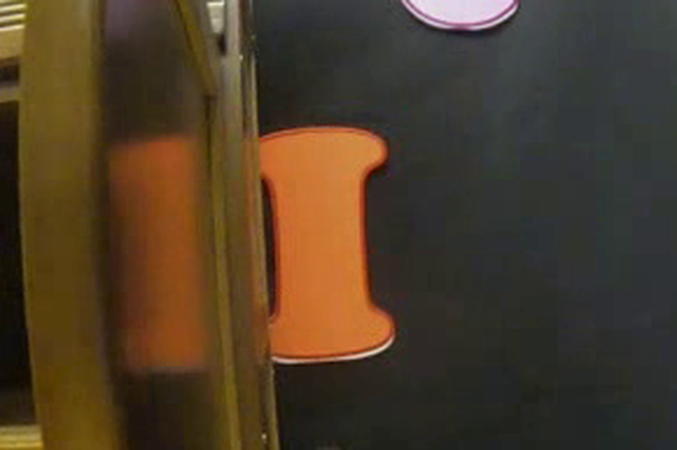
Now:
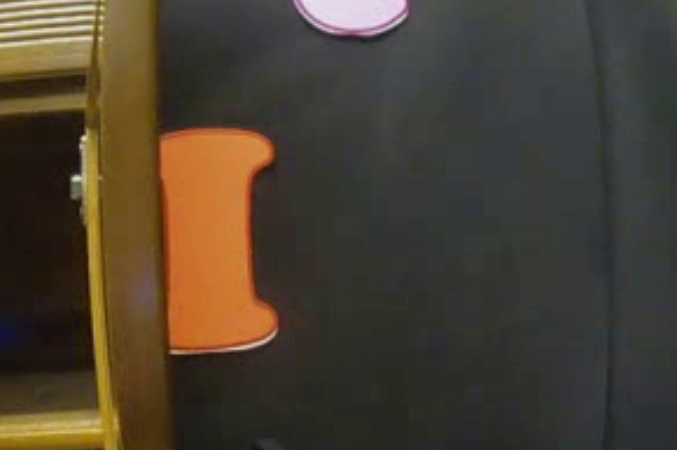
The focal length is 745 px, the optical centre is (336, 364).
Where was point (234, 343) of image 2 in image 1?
[349, 352]
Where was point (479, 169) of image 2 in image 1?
[600, 166]
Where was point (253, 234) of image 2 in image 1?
[367, 236]
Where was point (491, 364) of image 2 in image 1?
[617, 372]
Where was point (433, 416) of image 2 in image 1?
[557, 426]
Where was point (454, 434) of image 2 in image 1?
[579, 446]
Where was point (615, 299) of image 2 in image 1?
out of view
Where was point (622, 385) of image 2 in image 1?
out of view
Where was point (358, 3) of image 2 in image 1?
out of view
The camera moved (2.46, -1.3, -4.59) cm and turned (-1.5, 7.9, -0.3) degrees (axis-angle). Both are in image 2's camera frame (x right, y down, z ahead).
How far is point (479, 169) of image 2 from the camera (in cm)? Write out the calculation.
In image 1: (600, 166)
Lens distortion: too large to triangulate
Estimated depth ≈ 101.3 cm
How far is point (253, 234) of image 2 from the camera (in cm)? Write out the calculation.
In image 1: (367, 236)
Lens distortion: too large to triangulate
Estimated depth ≈ 98.5 cm
